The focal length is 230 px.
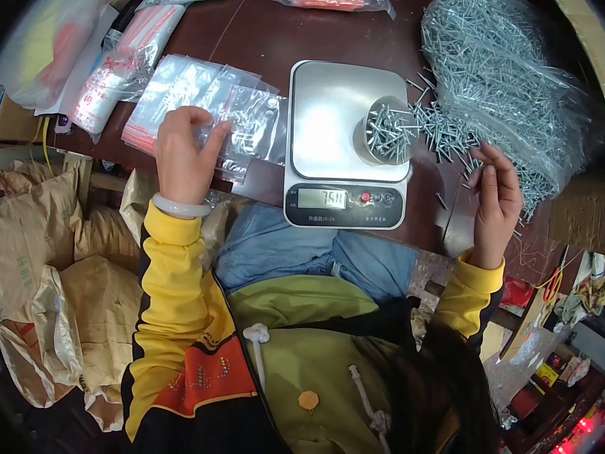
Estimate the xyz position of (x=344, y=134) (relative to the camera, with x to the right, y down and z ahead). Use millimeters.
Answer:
(46, -102, 238)

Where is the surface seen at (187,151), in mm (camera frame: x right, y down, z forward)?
(-114, -74, 201)

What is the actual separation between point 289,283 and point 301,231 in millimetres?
78

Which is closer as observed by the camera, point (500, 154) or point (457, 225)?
point (500, 154)

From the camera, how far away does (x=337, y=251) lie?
15.36 inches

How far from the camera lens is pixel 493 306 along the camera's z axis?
0.715 ft

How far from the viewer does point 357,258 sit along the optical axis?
37.0cm

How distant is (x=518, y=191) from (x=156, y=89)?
472 millimetres

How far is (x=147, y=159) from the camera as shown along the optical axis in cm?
27.0

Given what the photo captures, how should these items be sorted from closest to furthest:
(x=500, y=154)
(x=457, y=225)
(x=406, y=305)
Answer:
1. (x=500, y=154)
2. (x=457, y=225)
3. (x=406, y=305)

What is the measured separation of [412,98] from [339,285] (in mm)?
290

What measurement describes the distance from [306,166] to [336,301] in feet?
0.579

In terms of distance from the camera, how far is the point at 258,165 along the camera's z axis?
0.908 ft

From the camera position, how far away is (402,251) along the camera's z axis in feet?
1.136

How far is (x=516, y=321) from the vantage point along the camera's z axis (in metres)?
0.482

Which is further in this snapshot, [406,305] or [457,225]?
[406,305]

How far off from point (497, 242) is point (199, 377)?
328mm

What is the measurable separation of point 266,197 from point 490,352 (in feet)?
6.580

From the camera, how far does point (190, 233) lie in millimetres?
226

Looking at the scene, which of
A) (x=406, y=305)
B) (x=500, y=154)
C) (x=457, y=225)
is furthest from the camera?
(x=406, y=305)

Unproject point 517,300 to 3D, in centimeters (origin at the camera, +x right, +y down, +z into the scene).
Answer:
(84.1, 29.3, 58.1)

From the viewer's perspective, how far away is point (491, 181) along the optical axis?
0.186 m
